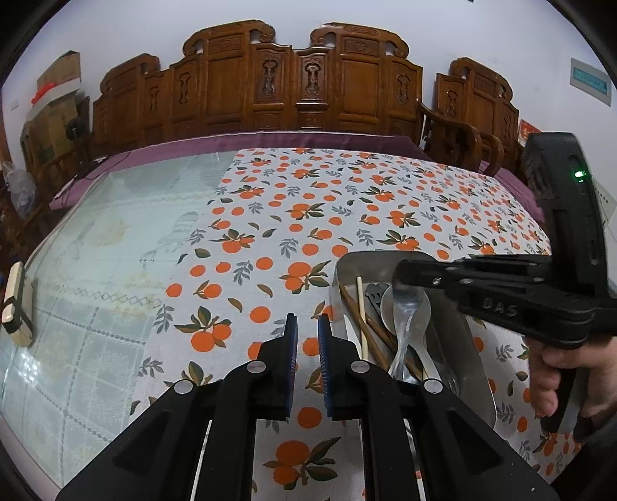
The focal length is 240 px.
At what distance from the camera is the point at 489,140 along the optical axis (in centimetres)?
63.1

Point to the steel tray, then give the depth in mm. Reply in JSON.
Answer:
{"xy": [455, 328], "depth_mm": 198}

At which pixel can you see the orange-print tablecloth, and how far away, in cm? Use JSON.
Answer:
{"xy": [278, 216], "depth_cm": 36.8}

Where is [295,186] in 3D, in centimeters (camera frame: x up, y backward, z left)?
(14.4, -43.5, 2.4)

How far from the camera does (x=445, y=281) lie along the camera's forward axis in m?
0.131

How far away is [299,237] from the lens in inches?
13.15

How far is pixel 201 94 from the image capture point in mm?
952

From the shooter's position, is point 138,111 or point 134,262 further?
point 138,111

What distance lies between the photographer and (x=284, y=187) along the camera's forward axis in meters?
0.434

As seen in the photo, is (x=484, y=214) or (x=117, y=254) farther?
(x=484, y=214)

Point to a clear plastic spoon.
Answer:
[409,320]

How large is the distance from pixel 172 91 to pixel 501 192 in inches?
63.45

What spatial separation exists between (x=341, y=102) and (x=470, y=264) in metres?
1.187

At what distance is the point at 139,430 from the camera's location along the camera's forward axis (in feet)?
0.140

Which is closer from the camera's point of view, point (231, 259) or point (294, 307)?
point (294, 307)

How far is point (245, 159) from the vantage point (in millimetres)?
528

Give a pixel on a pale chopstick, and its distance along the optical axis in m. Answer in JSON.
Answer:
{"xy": [362, 315], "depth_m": 0.236}

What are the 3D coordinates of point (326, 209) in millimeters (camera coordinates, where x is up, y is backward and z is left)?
(88, -385, -30)

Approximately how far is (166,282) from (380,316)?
26.9 centimetres

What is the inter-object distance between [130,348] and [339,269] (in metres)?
0.257

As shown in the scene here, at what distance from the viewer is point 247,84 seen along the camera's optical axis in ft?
3.107
